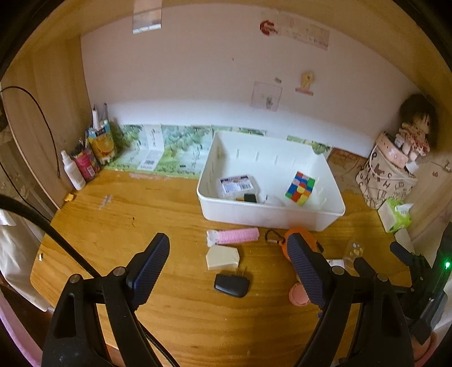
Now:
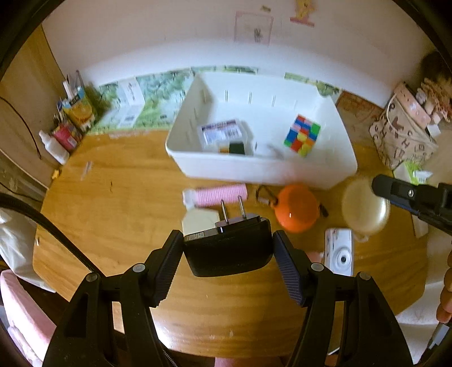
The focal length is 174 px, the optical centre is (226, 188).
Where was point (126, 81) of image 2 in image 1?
[151, 127]
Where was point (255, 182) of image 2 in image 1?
[265, 226]
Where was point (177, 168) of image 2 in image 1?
[199, 211]
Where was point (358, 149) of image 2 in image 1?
[346, 195]
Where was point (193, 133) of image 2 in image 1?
[211, 184]
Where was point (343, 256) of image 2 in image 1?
hidden
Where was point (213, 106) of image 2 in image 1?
[226, 162]
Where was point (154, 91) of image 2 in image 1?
[175, 141]
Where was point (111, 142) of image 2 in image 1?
[132, 181]
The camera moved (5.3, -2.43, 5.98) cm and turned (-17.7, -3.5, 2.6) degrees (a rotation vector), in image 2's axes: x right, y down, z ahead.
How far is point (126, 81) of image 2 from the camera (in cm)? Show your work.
Match in image 1: (151, 127)
Lens distortion: too large to triangulate
Depth ≈ 33.3 cm
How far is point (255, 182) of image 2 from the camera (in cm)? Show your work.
Match in image 1: (265, 226)
Lens distortion: small
Without the rotation = (265, 226) rotated by (17.7, 3.5, -2.6) degrees = (276, 170)
Shift in x = 276 - 255 = 21 px
Pixels from centre = 276 - 226 = 50 px
Depth = (focal length · move right - pixels from centre · move ahead) / shift = (174 · 5.3 - 50 · 5.98) / 21 = (922.2 - 299) / 21 = 623.2 / 21 = 29.7 cm
